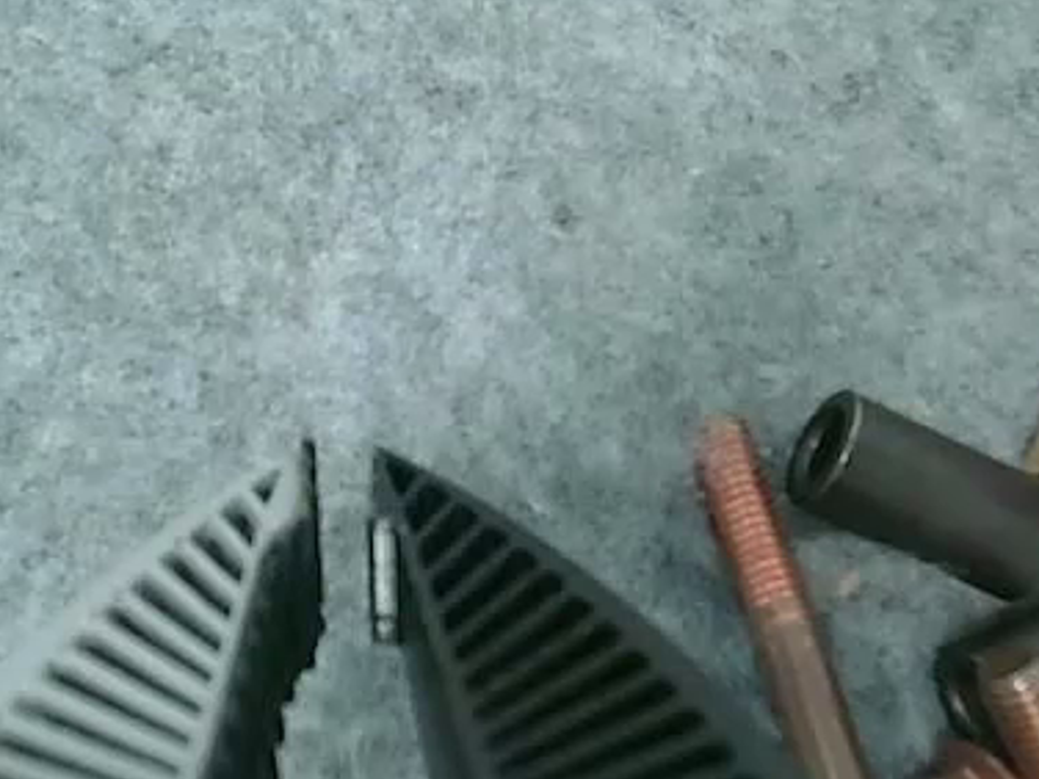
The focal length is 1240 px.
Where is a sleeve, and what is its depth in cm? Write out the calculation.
Location: (927, 495)
Edges: (904, 550), (955, 440)
Apparent span = sqrt((955 - 904)**2 + (550 - 440)**2) = 121 px
Physical span ~ 1.6 cm
Depth = focal length * physical span / apparent span = 1240 * 1.6 / 121 = 16.4 cm
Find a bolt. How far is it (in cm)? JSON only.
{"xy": [769, 600], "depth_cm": 16.0}
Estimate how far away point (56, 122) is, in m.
0.17
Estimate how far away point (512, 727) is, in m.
0.09
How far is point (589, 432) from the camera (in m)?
0.17
